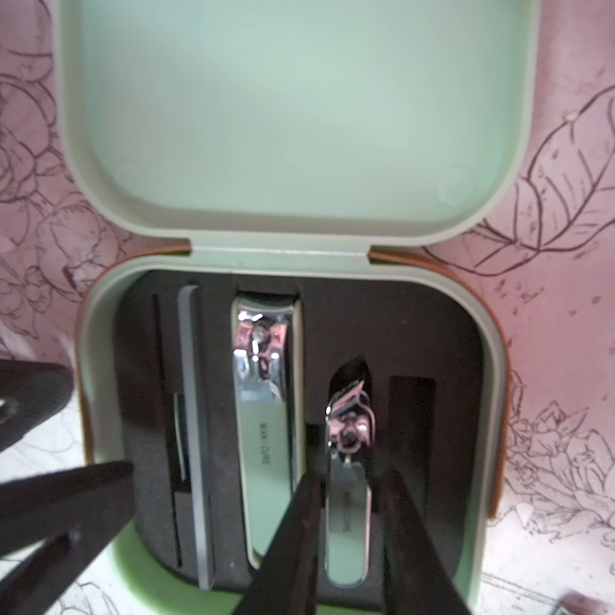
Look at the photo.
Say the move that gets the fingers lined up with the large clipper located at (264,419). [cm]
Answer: left by 2.4 cm, then up by 1.5 cm
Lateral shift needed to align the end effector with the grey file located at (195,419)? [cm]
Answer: left by 4.4 cm
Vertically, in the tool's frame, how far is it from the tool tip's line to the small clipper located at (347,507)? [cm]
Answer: down by 1.1 cm
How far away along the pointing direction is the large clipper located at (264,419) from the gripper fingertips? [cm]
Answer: approx. 1.0 cm
